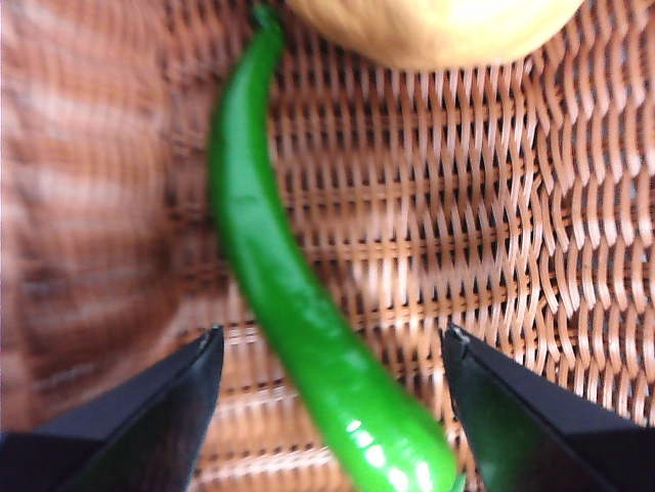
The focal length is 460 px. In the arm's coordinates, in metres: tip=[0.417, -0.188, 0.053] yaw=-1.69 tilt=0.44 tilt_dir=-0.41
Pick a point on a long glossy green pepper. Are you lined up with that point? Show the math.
Long glossy green pepper: pixel (296, 306)
Going straight down, the gripper lands at: (334, 340)
Error right in the image ≈ -0.011 m
Error up in the image ≈ 0.010 m
Image right, in the arm's axes = (cos(yaw), sin(yaw)) = (cos(-1.69), sin(-1.69)) = (-0.119, -0.993)
Image up, in the arm's axes = (-sin(yaw), cos(yaw)) = (0.993, -0.119)
Move = error right * image right + error up * image up = -0.011 * (-0.119, -0.993) + 0.010 * (0.993, -0.119) = (0.011, 0.010) m
Goal = tip + move = (0.417, -0.188) + (0.011, 0.010) = (0.428, -0.178) m
Distance to move = sqrt(0.011^2 + 0.010^2) = 0.015 m
Lined up (within 0.02 m)? 0.015 < 0.02, so yes
